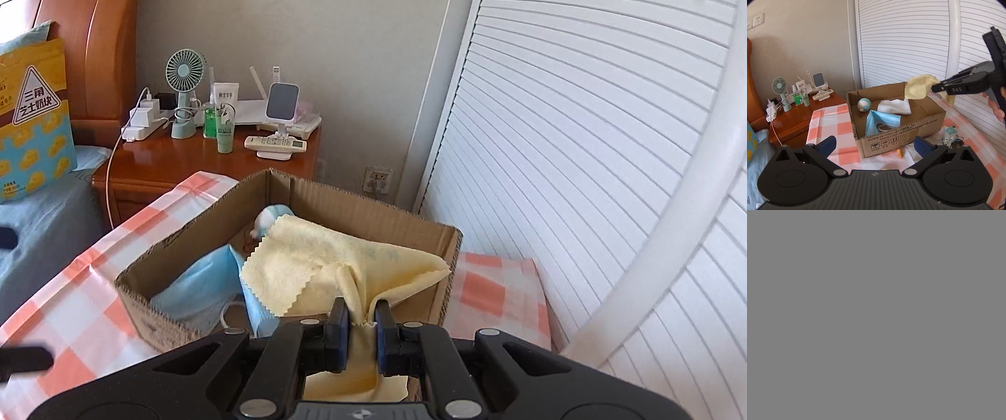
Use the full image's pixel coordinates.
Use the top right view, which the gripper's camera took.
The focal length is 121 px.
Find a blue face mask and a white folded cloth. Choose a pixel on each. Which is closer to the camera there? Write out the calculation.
Blue face mask: pixel (881, 121), depth: about 33.7 cm
White folded cloth: pixel (894, 106), depth: about 41.0 cm
Comparison: 33.7 < 41.0
Answer: blue face mask
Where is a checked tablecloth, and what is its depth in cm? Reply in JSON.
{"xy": [824, 129], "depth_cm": 37.2}
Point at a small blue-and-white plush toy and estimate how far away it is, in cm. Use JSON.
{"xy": [864, 104], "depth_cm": 39.3}
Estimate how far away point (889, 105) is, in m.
0.422
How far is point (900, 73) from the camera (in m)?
0.698
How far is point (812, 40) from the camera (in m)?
0.681
